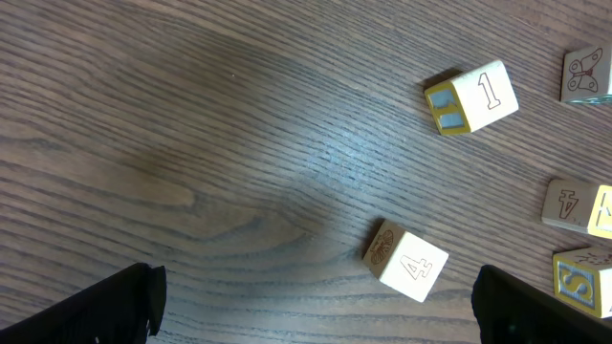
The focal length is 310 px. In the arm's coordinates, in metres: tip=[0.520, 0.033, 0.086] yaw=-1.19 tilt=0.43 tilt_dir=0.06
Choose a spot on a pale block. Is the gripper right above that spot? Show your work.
Pale block: at (404, 261)
Spot straight below the gripper: (282, 223)
Gap right in the image ≈ 0.062 m
Gap up in the image ≈ -0.014 m
Image right, in the arm's axes = (cos(yaw), sin(yaw)) = (cos(-1.19), sin(-1.19)) = (0.372, -0.928)
Image up, in the arm's axes = (-sin(yaw), cos(yaw)) = (0.928, 0.372)
Move = gap right × image right + gap up × image up = 0.062 × (0.372, -0.928) + (-0.014) × (0.928, 0.372) = (0.010, -0.063) m
New position = tip + move = (0.520, 0.033) + (0.010, -0.063) = (0.530, -0.030) m
Length of the move = √(0.010² + (-0.063)²) = 0.064 m
Lined up (within 0.02 m)? 0.064 ≥ 0.02, so no
